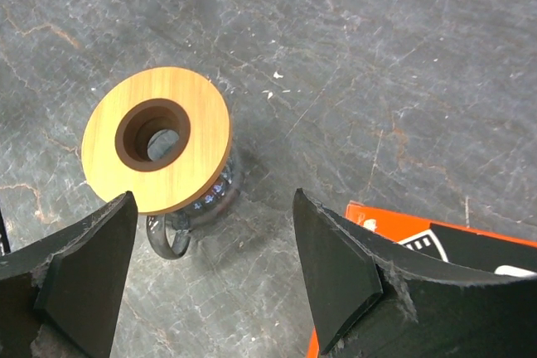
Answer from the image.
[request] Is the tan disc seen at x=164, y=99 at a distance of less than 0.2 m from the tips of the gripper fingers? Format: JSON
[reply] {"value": true}
